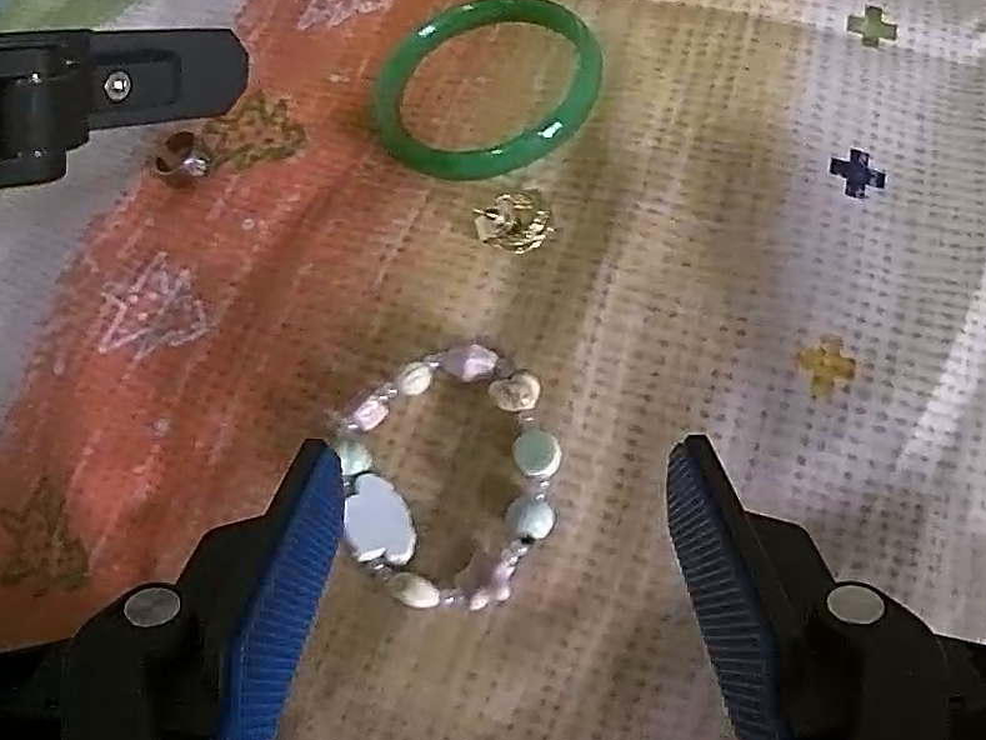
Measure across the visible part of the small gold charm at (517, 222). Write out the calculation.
True span ~ 2.1 cm
Edge pixels: (476, 233), (550, 214)
Span in pixels = sqrt((550 - 476)**2 + (233 - 214)**2) = 76 px
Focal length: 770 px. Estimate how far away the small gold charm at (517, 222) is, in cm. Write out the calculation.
Depth = focal length * true span / span in pixels = 770 * 2.1 / 76 = 21.3 cm
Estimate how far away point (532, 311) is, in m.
0.200
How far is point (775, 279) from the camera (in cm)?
19.1
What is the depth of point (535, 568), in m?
0.169
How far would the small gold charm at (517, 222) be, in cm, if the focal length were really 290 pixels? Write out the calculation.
Depth = focal length * true span / span in pixels = 290 * 2.1 / 76 = 8.0 cm
